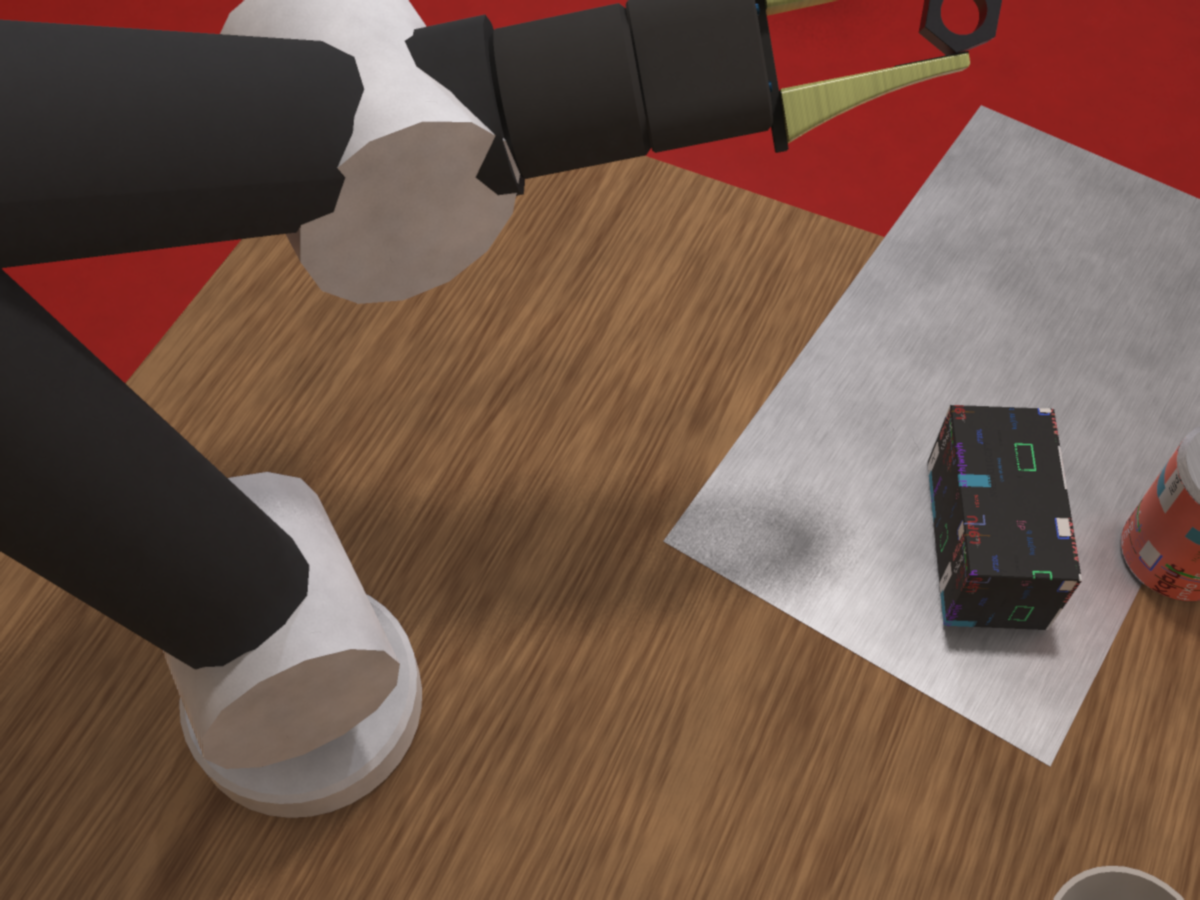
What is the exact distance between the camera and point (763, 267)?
1.015 metres

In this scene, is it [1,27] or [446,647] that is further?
[446,647]

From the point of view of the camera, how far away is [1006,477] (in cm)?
82.9

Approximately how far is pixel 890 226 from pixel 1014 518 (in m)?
1.528

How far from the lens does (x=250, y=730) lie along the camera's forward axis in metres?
0.678

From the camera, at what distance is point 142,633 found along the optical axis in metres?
0.610

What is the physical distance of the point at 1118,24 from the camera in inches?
99.70

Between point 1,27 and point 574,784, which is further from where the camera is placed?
point 574,784

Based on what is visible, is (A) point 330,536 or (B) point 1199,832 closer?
(A) point 330,536

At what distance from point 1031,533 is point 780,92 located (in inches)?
13.64

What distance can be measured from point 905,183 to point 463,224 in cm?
183.0

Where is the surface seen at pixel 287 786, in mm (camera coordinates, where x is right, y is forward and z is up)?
(-181, 763, -195)

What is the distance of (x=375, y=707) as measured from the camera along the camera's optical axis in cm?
73.1

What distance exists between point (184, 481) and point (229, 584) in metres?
0.067

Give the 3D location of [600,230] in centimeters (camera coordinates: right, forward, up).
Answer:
(0.0, 103.5, 17.2)

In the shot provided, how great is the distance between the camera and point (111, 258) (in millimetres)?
2224

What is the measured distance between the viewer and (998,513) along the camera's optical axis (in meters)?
0.815
